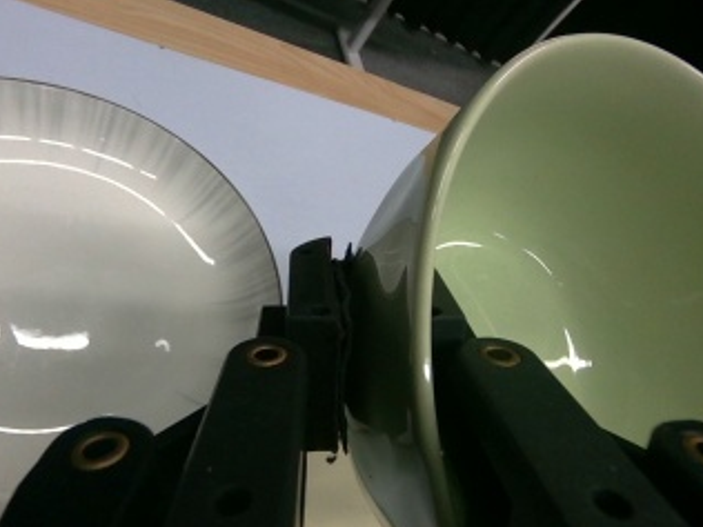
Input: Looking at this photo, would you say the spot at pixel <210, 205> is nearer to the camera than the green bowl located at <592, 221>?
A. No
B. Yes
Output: A
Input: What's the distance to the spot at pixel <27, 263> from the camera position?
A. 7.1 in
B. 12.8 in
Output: A
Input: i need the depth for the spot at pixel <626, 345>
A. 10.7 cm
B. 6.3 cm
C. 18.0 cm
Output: C
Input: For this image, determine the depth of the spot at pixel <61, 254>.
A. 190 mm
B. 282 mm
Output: A
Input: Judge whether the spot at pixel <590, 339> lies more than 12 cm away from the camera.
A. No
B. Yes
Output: B
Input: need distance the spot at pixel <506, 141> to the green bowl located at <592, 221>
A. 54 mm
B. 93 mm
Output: A
